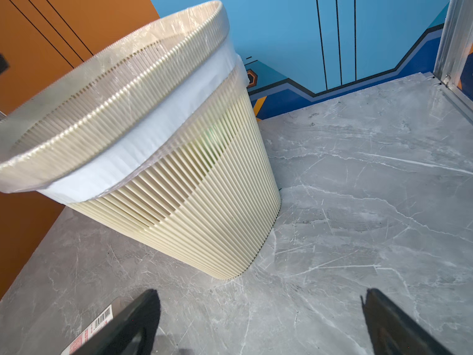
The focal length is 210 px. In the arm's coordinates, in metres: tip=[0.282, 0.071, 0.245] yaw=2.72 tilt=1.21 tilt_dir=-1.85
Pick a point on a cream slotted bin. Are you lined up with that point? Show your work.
Cream slotted bin: pixel (136, 141)
Spot straight below the gripper: (323, 347)
Offset right in the image ≈ -0.082 m
Offset up in the image ≈ 0.097 m
Image right, in the arm's axes = (cos(yaw), sin(yaw)) = (cos(2.72), sin(2.72)) = (-0.912, 0.409)
Image up, in the arm's axes = (-sin(yaw), cos(yaw)) = (-0.409, -0.912)
Move = offset right * image right + offset up * image up = -0.082 * (-0.912, 0.409) + 0.097 * (-0.409, -0.912) = (0.035, -0.122) m
New position = tip + move = (0.282, 0.071) + (0.035, -0.122) = (0.317, -0.051) m
Length of the move = sqrt(0.035^2 + (-0.122)^2) = 0.127 m
Lined up (within 0.02 m)? 0.127 >= 0.02, so no
